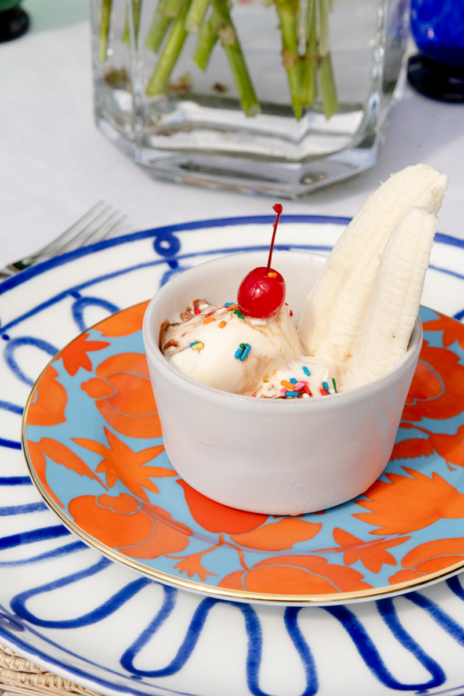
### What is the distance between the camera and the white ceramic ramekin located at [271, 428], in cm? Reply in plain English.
The white ceramic ramekin located at [271, 428] has a depth from the camera of 33.9 cm.

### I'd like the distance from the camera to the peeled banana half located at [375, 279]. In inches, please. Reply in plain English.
The camera sees the peeled banana half located at [375, 279] at a depth of 14.8 in.

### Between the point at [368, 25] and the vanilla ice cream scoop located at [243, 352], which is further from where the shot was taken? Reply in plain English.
When the vanilla ice cream scoop located at [243, 352] and the point at [368, 25] are compared by camera distance, the farther is the point at [368, 25].

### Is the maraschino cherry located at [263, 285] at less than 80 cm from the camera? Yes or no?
Yes

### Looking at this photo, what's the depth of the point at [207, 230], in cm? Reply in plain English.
The point at [207, 230] is at a depth of 49.6 cm.

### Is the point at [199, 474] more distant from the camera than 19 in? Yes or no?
No

